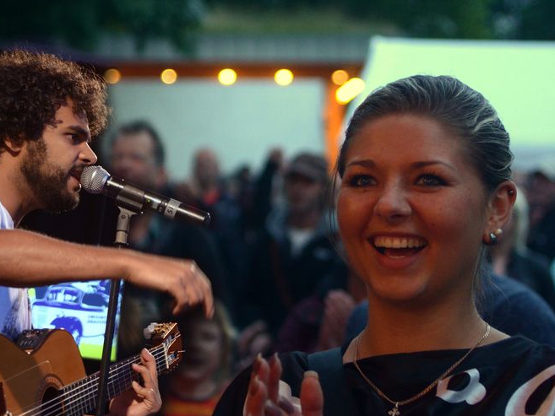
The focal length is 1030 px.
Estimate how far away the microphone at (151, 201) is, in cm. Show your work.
Opposite edges: (83, 169), (206, 224)
Real size across the line of sight ≈ 35.4 cm
Size in pixels = √((206 − 83)² + (224 − 169)²) = 135 px
Distance = focal length × real size ÷ size in pixels = 1030 × 35.4 ÷ 135 = 270.1 cm
